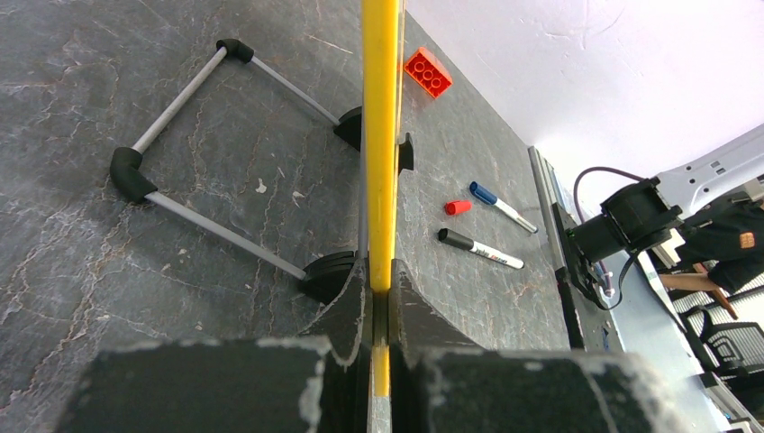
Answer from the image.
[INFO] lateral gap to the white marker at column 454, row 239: 60 mm to the right
